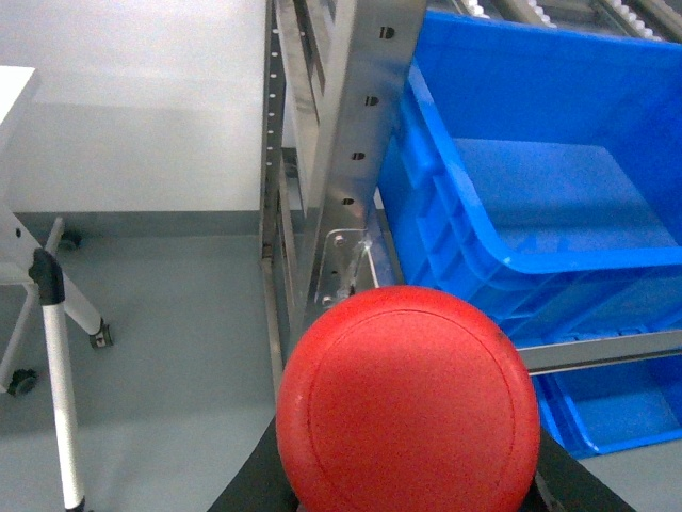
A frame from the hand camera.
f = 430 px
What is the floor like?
Plain and grey
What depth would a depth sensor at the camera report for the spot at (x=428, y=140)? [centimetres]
34
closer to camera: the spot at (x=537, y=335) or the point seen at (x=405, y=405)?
point seen at (x=405, y=405)
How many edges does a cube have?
12 edges
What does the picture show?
A rounded red object is in the foreground, with blue plastic bins on a metal rack behind it and white legs with casters on the left.
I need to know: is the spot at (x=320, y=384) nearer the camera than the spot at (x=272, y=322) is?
yes
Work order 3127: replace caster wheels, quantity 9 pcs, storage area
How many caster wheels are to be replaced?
9 pcs
